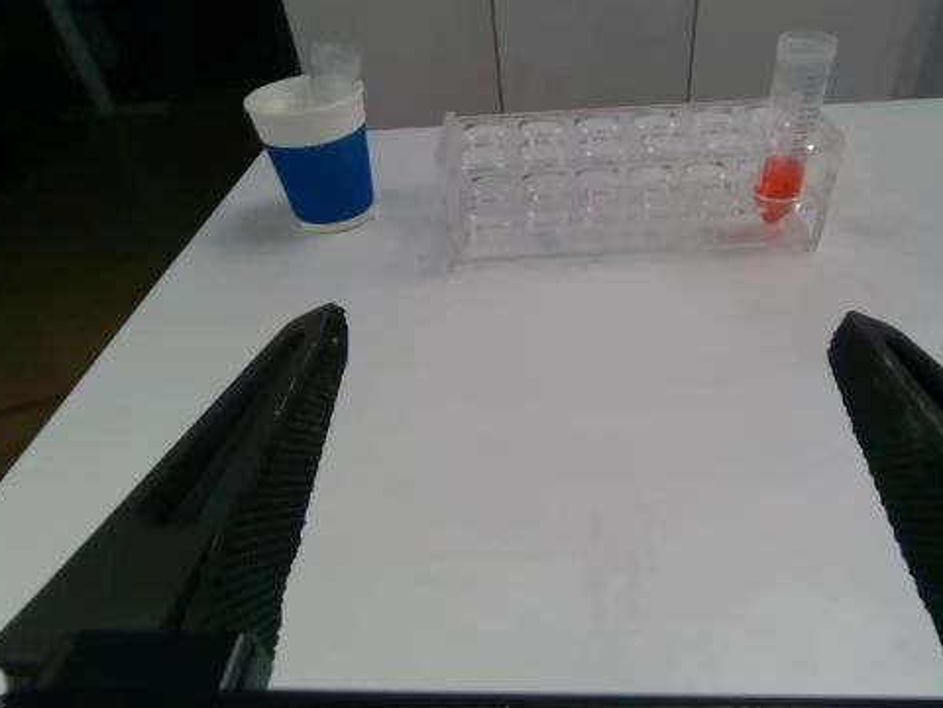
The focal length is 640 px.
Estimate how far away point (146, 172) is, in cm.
243.1
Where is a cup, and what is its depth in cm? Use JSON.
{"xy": [311, 134], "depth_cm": 40.6}
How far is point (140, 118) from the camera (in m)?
2.829
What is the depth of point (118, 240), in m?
2.062
